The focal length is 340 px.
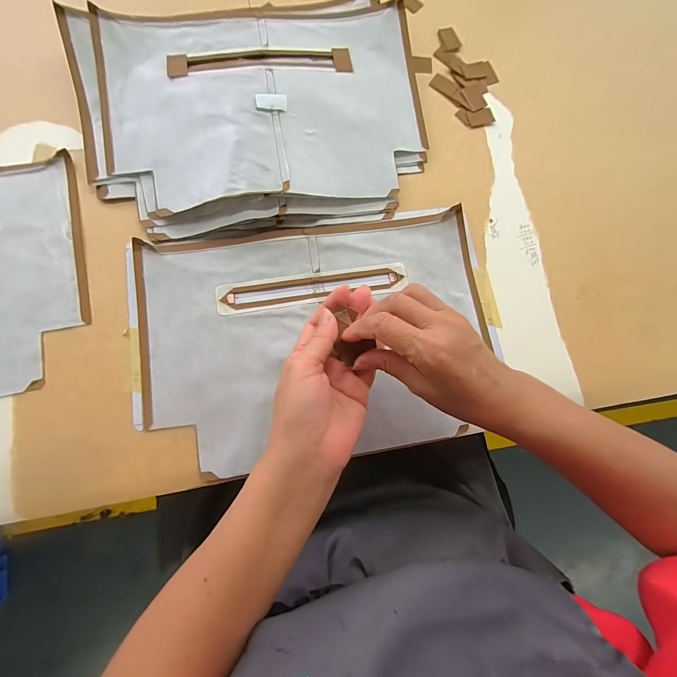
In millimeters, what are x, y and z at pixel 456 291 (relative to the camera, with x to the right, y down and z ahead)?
(129, -52, 371)

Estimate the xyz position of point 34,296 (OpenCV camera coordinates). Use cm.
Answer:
(-29.7, -4.1, 33.3)

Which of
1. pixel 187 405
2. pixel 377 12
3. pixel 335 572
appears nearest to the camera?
pixel 335 572

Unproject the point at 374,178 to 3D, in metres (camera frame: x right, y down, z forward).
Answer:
(0.039, -0.177, 0.377)

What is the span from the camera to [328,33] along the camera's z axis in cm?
39.3

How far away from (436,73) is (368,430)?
0.433m

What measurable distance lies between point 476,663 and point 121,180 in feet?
1.590

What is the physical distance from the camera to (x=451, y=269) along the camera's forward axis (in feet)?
1.231

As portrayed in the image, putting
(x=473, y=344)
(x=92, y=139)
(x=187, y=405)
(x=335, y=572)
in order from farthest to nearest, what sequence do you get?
1. (x=92, y=139)
2. (x=187, y=405)
3. (x=335, y=572)
4. (x=473, y=344)

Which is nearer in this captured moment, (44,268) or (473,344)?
(473,344)

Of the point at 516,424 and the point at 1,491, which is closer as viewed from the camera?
the point at 516,424

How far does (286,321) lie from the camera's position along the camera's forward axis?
35.0 centimetres

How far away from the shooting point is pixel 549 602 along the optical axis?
21.7cm

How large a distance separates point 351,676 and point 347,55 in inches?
21.88

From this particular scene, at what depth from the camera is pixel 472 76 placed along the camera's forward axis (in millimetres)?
418

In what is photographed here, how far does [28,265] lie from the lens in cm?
33.7

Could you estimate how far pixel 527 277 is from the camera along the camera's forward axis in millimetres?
390

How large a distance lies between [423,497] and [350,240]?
0.925 feet

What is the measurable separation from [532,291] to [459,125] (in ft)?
0.712

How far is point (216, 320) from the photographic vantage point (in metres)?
0.346

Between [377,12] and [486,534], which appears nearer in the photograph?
[486,534]

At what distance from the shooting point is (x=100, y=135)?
35.9 cm

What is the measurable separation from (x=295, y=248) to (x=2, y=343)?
0.964ft
